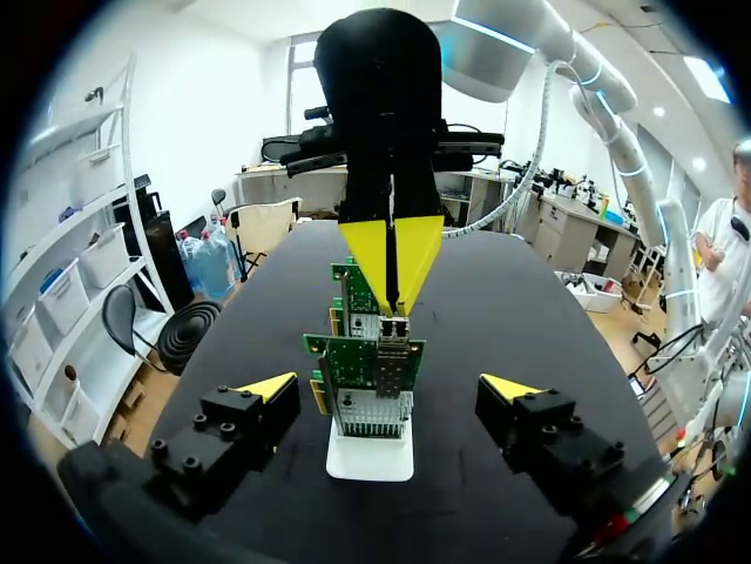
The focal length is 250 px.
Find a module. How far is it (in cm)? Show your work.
Position in the image: (364, 381)
Opposite edges: (303, 338), (420, 360)
Size in pixels = sqrt((420 - 303)^2 + (360 - 338)^2) = 119 px
Actual size: about 6.6 cm
Distance = focal length * actual size / size in pixels = 250 * 6.6 / 119 = 13.9 cm
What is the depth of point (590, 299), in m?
1.489
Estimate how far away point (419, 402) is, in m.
0.250
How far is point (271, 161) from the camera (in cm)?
264.1
